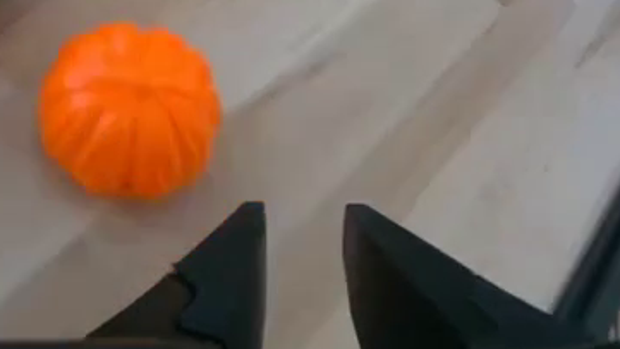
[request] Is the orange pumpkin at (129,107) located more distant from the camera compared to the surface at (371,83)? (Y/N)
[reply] N.
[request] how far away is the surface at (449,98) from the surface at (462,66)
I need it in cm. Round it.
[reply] About 2cm.
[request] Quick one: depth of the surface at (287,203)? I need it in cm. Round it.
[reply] About 20cm.
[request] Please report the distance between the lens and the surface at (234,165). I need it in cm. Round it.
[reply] About 19cm.
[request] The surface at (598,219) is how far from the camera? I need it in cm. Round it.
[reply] About 27cm.
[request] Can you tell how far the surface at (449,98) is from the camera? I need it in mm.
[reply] About 246mm.
